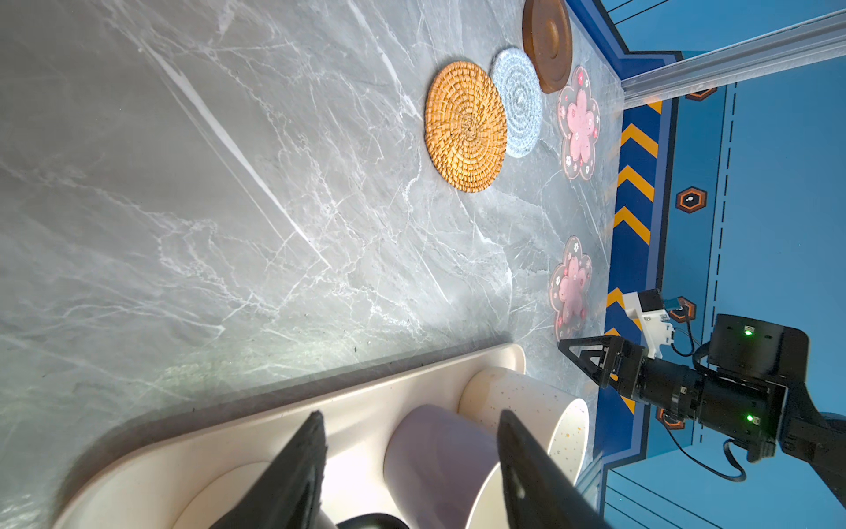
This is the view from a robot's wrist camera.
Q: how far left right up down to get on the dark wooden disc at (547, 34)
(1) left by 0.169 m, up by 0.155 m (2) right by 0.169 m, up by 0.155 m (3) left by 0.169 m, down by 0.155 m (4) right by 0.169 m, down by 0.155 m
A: (2) right by 0.169 m, up by 0.155 m
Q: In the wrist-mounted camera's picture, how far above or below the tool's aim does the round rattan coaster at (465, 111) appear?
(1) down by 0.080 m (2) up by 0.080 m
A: (2) up by 0.080 m
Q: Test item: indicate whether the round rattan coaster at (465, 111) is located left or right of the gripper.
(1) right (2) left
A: (1) right
